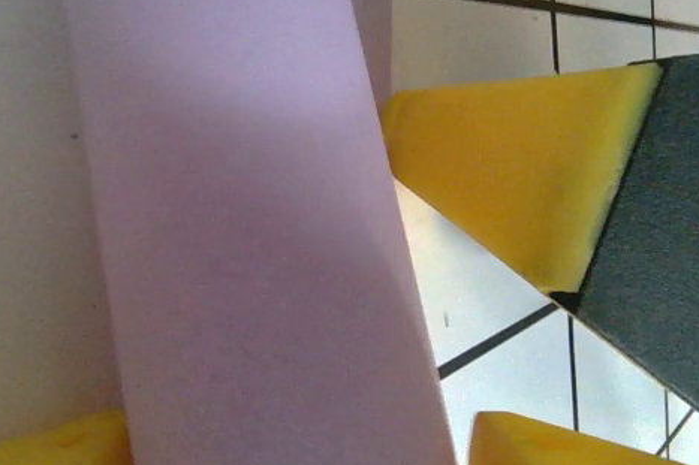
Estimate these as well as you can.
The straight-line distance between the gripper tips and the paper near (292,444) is 2.1 cm.
